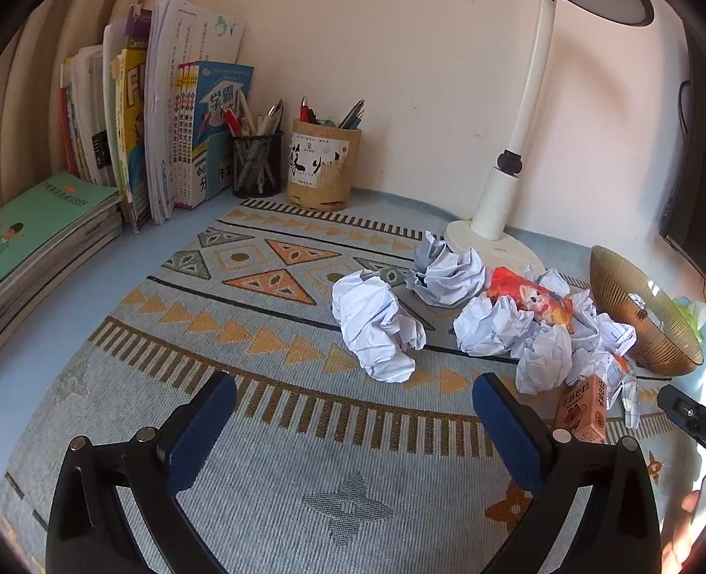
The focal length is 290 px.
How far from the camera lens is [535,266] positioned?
338mm

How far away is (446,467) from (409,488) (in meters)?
0.027

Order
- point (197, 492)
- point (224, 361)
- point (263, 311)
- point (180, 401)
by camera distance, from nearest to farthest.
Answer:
point (197, 492), point (180, 401), point (224, 361), point (263, 311)

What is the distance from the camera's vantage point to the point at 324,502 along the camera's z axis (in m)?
0.111

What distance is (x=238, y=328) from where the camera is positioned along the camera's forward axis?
0.196 metres

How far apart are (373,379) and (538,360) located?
113 mm

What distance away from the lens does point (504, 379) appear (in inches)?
7.64

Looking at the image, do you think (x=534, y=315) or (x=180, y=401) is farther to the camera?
(x=534, y=315)

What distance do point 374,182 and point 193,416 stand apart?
17.16 inches

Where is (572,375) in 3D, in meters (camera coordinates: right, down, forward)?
(0.188, 0.074, 0.181)

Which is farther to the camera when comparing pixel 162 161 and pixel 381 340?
pixel 162 161

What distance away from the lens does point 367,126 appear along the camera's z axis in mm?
391

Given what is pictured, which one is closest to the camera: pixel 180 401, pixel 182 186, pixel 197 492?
pixel 197 492

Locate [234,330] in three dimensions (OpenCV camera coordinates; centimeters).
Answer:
(-8.7, 3.2, 19.4)

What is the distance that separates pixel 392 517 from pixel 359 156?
0.451 meters

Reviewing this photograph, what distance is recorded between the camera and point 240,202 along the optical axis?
0.384 m

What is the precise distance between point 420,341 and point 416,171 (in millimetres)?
337

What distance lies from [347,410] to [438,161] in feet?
1.287

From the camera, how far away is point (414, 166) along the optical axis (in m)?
0.417

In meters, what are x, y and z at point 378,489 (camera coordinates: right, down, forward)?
(0.013, 0.106, 0.121)

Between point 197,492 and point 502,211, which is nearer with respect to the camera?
point 197,492

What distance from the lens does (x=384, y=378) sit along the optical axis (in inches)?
6.83

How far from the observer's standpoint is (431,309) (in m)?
0.251
